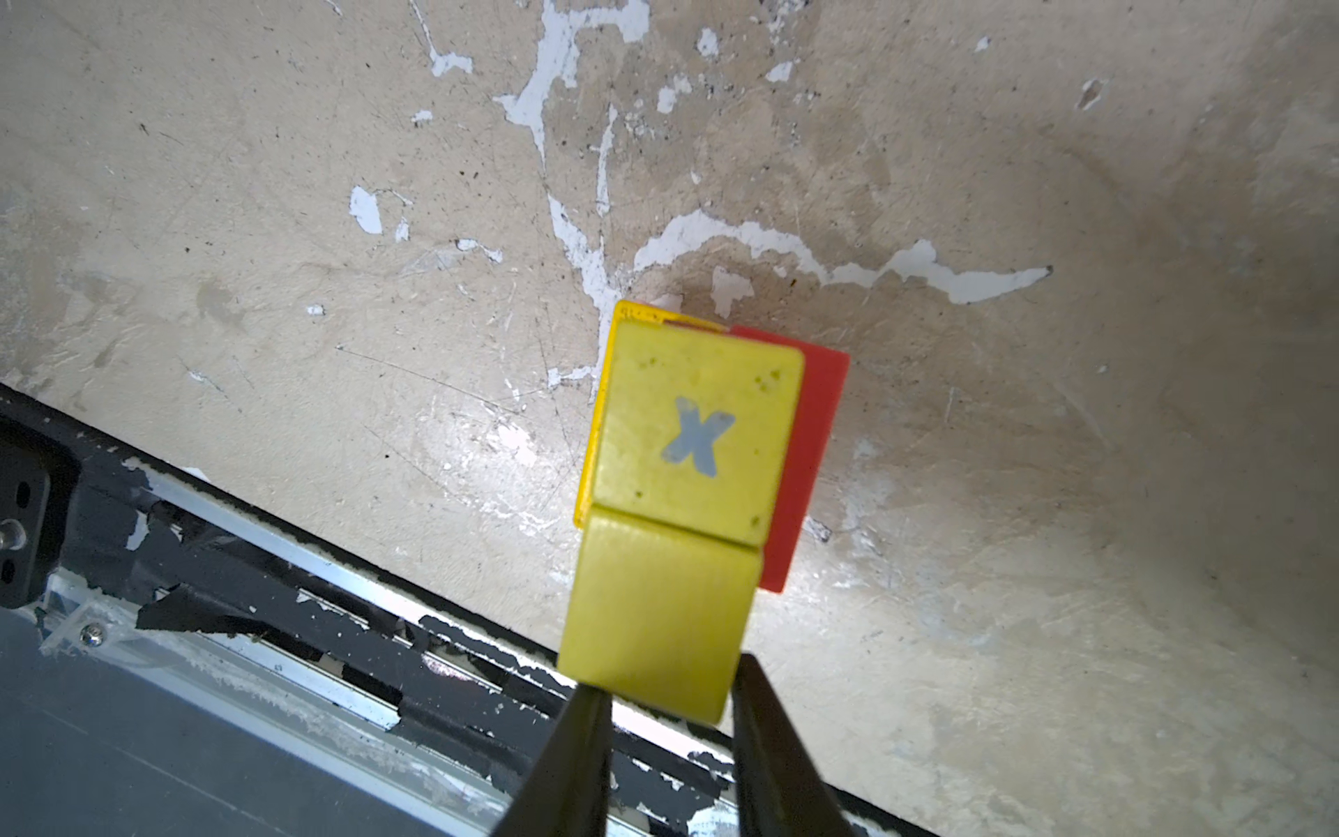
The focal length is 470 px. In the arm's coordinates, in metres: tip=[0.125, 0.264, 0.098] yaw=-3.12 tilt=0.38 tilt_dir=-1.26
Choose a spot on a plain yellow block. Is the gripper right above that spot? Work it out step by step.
Plain yellow block: pixel (656, 616)
Going straight down, the gripper lands at: (690, 529)
Error right in the image ≈ 0.000 m
Error up in the image ≈ 0.022 m (measured in the arm's xy plane; from this camera angle, the point appears below the landing spot)
Image right, in the arm's axes = (cos(yaw), sin(yaw)) = (cos(-3.12), sin(-3.12)) = (-1.000, -0.022)
Image up, in the arm's axes = (-sin(yaw), cos(yaw)) = (0.022, -1.000)
Move = error right × image right + error up × image up = 0.000 × (-1.000, -0.022) + 0.022 × (0.022, -1.000) = (0.000, -0.022) m
Goal = tip + move = (0.125, 0.264) + (0.000, -0.022) = (0.125, 0.242) m
Distance to move = √(0.000² + (-0.022)²) = 0.022 m
Lined up (within 0.02 m)? 0.022 ≥ 0.02, so no
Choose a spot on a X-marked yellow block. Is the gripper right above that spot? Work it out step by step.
X-marked yellow block: pixel (696, 434)
Going straight down, the gripper lands at: (690, 529)
Error right in the image ≈ 0.007 m
Error up in the image ≈ 0.050 m
Image right, in the arm's axes = (cos(yaw), sin(yaw)) = (cos(-3.12), sin(-3.12)) = (-1.000, -0.022)
Image up, in the arm's axes = (-sin(yaw), cos(yaw)) = (0.022, -1.000)
Move = error right × image right + error up × image up = 0.007 × (-1.000, -0.022) + 0.050 × (0.022, -1.000) = (-0.006, -0.050) m
Goal = tip + move = (0.125, 0.264) + (-0.006, -0.050) = (0.119, 0.214) m
Distance to move = √((-0.006)² + (-0.050)²) = 0.050 m
Lined up (within 0.02 m)? 0.050 ≥ 0.02, so no
